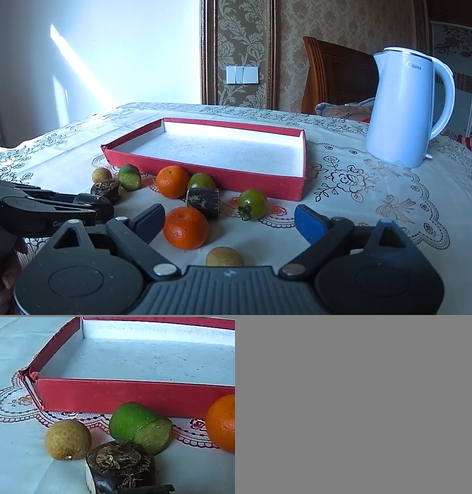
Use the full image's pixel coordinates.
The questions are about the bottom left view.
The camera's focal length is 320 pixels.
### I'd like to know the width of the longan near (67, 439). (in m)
Just about 0.031 metres.

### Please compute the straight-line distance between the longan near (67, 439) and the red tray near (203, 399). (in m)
Roughly 0.104 metres in a straight line.

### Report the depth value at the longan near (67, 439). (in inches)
Around 7.8 inches.

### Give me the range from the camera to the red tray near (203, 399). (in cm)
The red tray near (203, 399) sits about 23.5 centimetres away.

